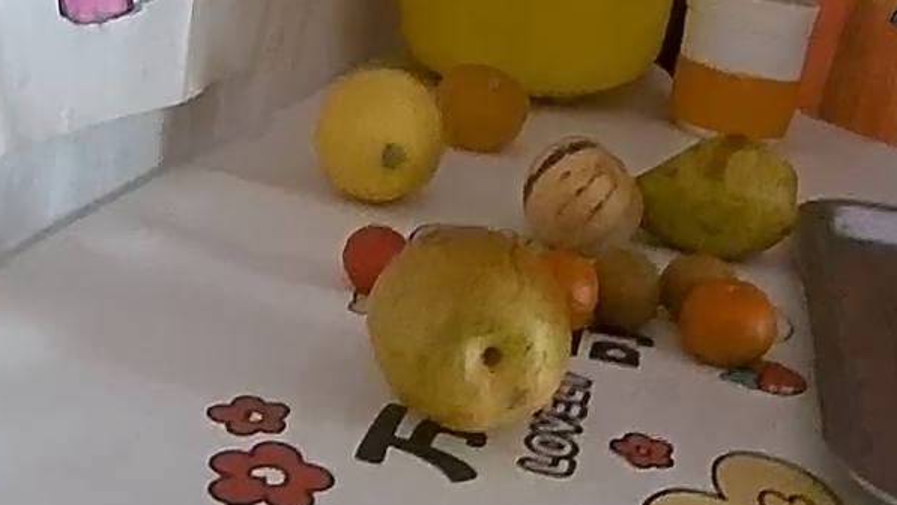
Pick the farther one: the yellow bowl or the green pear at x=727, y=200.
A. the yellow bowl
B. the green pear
A
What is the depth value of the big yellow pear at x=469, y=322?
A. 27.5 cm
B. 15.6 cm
A
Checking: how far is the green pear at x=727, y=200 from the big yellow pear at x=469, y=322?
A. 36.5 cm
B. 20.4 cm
B
